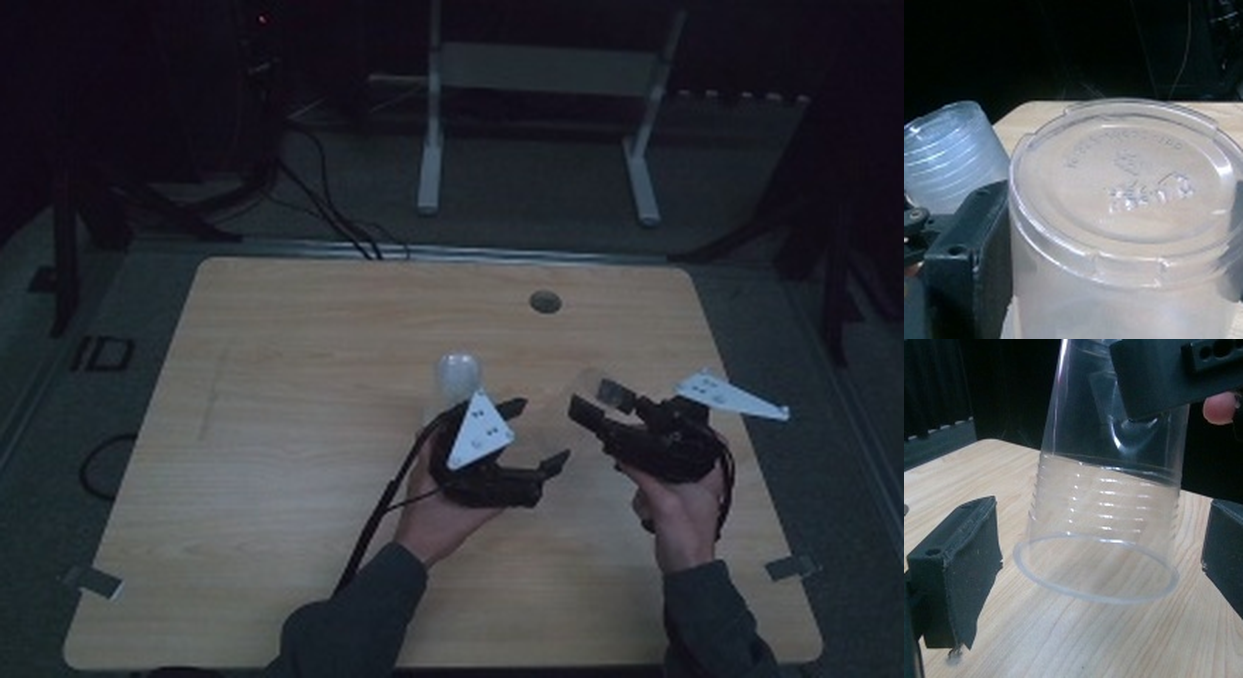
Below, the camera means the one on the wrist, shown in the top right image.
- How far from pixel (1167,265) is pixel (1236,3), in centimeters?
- Around 194.3cm.
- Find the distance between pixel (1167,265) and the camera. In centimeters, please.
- 7.0cm from the camera.
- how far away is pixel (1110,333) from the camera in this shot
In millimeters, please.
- 77mm, roughly.
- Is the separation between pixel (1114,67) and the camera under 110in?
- yes
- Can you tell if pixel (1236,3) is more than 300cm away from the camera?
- no
